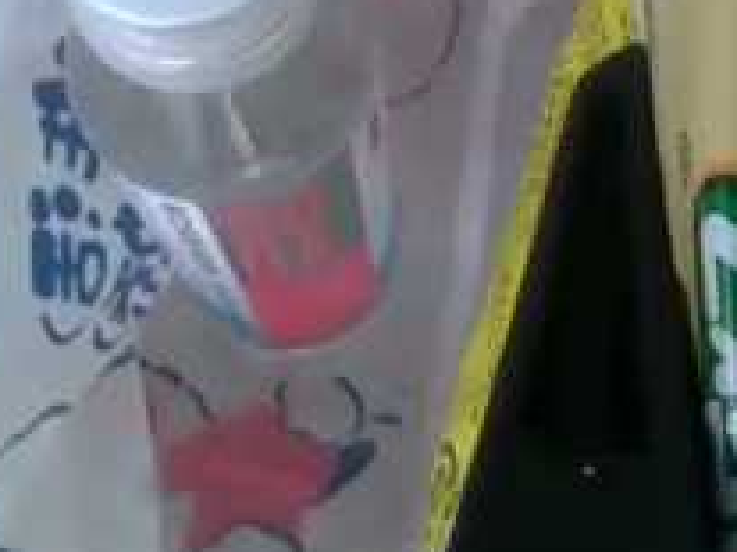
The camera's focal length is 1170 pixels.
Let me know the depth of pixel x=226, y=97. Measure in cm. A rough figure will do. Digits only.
19
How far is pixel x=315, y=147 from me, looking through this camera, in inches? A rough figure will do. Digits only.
8
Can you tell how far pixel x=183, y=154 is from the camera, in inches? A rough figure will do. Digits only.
8
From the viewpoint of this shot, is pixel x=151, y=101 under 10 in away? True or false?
True
